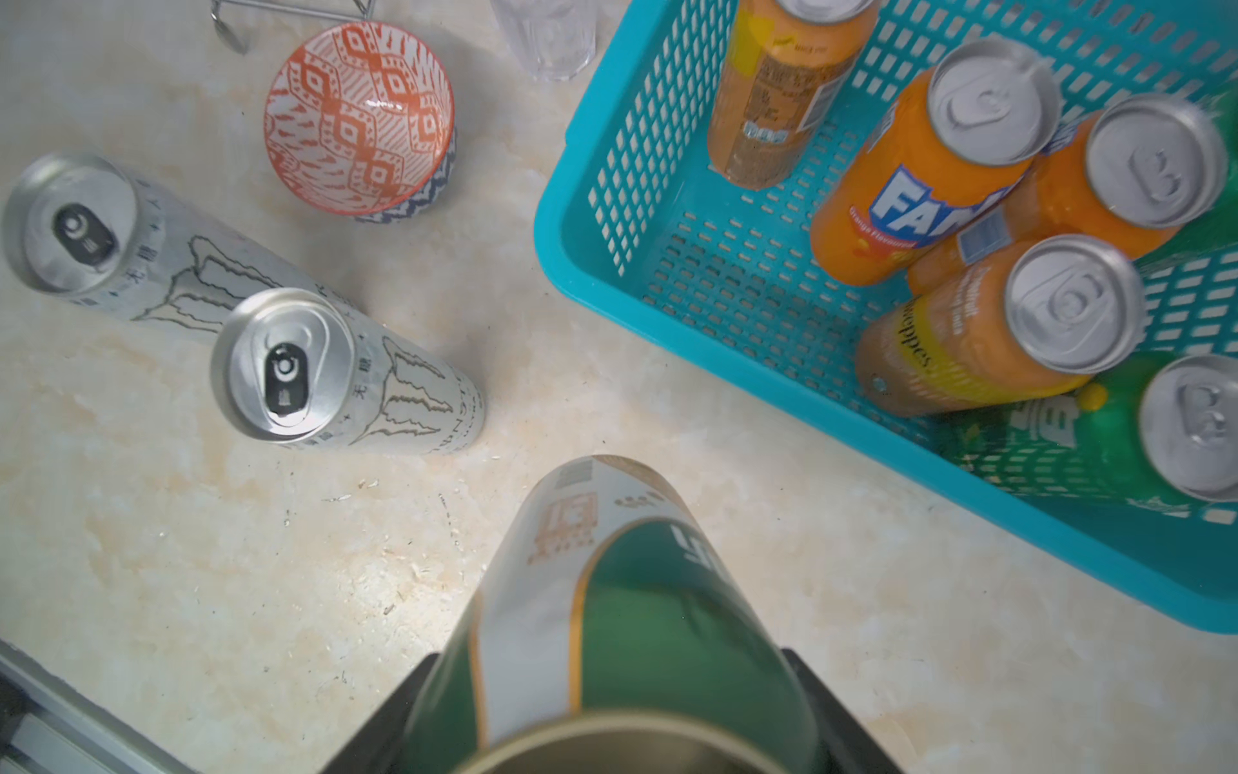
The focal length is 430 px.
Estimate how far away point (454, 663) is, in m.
0.07
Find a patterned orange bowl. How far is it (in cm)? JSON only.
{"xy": [358, 124], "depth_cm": 29.5}
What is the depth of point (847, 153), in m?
0.30
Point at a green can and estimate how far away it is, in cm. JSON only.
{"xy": [612, 662], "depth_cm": 5.7}
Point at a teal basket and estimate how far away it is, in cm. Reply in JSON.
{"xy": [681, 253], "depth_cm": 29.8}
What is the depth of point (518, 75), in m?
0.32
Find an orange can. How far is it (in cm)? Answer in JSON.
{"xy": [952, 146], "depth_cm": 17.8}
